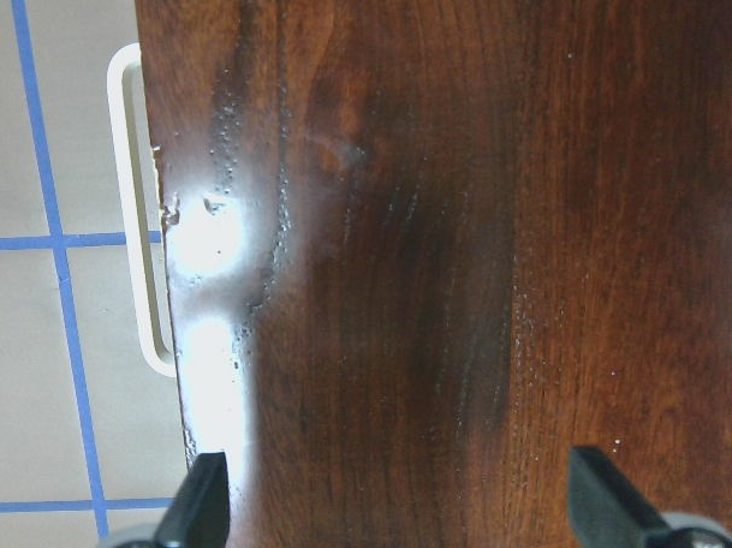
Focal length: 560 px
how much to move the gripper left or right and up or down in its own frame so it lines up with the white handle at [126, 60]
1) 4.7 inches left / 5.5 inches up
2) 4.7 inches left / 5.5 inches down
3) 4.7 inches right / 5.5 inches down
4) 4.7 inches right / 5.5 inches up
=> 1)
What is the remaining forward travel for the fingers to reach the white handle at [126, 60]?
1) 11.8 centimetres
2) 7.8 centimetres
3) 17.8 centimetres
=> 1)
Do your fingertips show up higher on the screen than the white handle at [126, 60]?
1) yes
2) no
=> 2)
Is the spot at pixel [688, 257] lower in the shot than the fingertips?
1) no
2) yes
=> 1)
